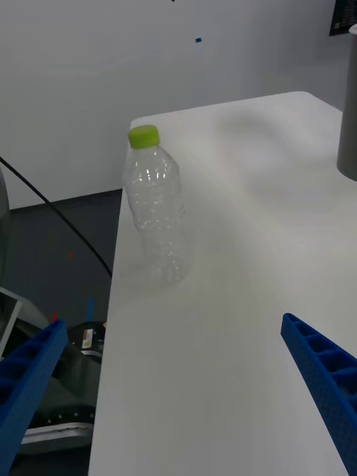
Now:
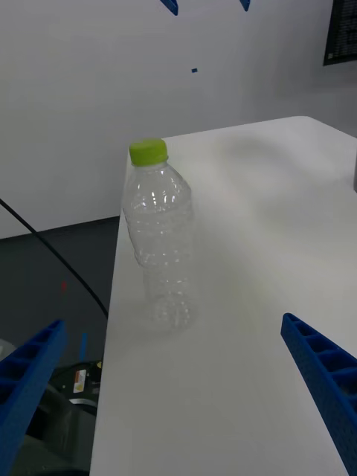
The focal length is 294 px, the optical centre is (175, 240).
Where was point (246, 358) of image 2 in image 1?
[224, 306]
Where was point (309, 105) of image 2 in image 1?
[314, 77]
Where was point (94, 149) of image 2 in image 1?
[97, 121]
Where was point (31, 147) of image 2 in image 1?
[35, 119]
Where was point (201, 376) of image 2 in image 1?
[186, 318]
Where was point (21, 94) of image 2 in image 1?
[23, 64]
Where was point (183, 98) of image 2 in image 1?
[186, 69]
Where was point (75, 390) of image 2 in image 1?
[83, 346]
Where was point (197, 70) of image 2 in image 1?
[201, 39]
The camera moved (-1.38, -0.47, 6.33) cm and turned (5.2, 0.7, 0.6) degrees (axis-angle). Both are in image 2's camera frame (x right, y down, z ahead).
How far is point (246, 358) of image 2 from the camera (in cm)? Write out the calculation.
In image 1: (224, 306)
Lens distortion: small
Without the rotation = (224, 306) rotated by (-5.2, -0.7, -0.6) degrees = (222, 334)
Disparity in x = 222 - 246 = -24 px
Pixels from centre = 222 - 175 = 47 px
Depth = (focal length * move right - pixels from centre * move ahead) / disparity = (294 * (-1.38) - 47 * 6.33) / (-24) = (-405.72 - 297.51) / (-24) = -703.23 / (-24) = 29.3 cm
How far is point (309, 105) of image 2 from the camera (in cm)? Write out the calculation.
In image 1: (314, 77)
Lens distortion: too large to triangulate
Estimated depth ~ 178.8 cm
